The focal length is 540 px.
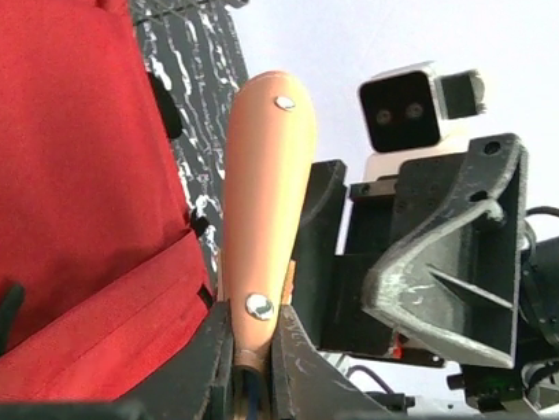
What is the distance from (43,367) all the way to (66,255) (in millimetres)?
60

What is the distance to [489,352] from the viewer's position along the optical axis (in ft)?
0.65

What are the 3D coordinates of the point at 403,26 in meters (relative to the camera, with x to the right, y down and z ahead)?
(0.179, -0.264, 0.797)

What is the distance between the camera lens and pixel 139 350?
0.968 feet

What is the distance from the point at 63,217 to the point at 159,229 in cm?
8.5

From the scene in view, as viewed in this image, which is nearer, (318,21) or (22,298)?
(22,298)

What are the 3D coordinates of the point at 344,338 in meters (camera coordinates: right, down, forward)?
(0.030, 0.060, 0.248)

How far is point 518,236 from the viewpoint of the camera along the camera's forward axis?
22.3 centimetres

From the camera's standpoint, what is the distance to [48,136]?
0.845 ft

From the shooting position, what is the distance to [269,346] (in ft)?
0.41

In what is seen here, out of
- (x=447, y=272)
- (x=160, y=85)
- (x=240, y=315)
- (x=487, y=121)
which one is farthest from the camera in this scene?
(x=487, y=121)

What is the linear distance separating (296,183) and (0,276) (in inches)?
5.39

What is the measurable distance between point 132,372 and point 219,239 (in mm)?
310

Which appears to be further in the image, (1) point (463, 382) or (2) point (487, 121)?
(2) point (487, 121)

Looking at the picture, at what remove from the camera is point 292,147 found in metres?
0.16

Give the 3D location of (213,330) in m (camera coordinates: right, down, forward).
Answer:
(-0.015, 0.026, 0.115)

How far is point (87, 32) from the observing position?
12.10 inches

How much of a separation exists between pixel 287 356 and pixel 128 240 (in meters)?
0.22

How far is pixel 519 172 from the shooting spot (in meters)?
0.23

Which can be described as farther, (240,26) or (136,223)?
(240,26)

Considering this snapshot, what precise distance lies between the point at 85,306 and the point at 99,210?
2.41 inches

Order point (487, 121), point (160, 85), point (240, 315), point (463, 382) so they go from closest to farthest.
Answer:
point (240, 315) < point (463, 382) < point (160, 85) < point (487, 121)

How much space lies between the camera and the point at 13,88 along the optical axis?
9.52 inches
